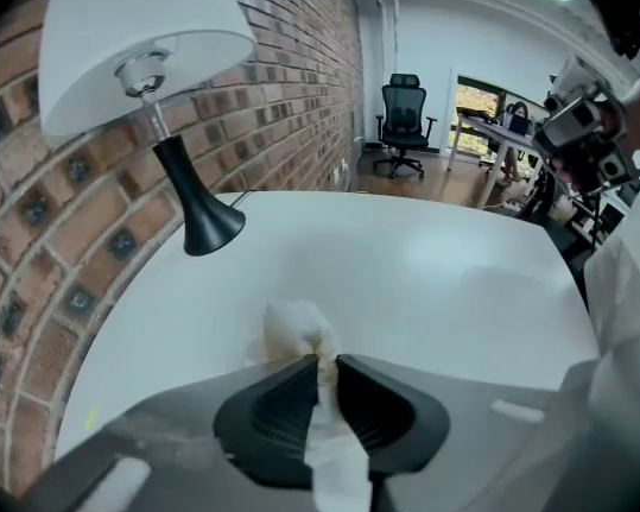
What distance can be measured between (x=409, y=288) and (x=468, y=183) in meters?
2.50

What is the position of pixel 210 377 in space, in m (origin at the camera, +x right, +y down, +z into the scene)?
(-0.084, 0.092, 0.108)

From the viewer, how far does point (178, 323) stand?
14.2 centimetres

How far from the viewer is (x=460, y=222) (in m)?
0.20

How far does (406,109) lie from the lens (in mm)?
1585

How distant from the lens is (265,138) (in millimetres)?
453

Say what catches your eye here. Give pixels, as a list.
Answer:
- tissue (298, 329)
- white shade (141, 8)
- brick wall (19, 301)

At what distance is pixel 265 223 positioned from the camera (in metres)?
0.23

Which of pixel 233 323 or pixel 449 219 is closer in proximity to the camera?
pixel 233 323

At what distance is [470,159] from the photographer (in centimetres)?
213.8

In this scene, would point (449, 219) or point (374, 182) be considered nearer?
point (449, 219)

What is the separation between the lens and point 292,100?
0.54m

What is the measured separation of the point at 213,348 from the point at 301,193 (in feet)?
0.80

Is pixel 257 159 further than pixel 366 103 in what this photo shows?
No

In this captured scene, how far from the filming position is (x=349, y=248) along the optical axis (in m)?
0.18

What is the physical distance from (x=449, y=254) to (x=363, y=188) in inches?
70.86

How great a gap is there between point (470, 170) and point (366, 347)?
3.09 metres

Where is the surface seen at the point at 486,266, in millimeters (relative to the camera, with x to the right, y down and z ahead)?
(173, 9, 146)
